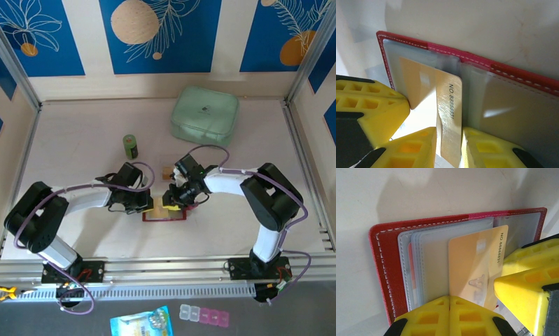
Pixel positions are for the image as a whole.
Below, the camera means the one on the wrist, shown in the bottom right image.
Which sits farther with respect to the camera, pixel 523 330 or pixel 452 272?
pixel 523 330

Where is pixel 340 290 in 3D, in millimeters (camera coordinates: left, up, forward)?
(51, -18, 64)

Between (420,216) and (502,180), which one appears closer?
(420,216)

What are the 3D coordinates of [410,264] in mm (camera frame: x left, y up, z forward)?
(20, -7, 73)

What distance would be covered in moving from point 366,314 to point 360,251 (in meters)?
0.038

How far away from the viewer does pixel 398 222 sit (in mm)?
68

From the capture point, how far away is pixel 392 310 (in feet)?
0.264

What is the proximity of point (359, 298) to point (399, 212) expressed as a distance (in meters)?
0.049

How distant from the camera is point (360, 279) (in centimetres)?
6.8

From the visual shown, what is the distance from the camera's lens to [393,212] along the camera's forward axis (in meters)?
0.066

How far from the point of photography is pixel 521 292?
0.083m

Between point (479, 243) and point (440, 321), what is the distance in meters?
0.055

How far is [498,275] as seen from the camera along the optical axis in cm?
12.2

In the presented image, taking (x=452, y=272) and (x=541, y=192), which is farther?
(x=541, y=192)

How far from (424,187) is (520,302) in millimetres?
89

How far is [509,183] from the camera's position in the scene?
106mm

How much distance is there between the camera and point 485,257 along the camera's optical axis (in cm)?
10.3
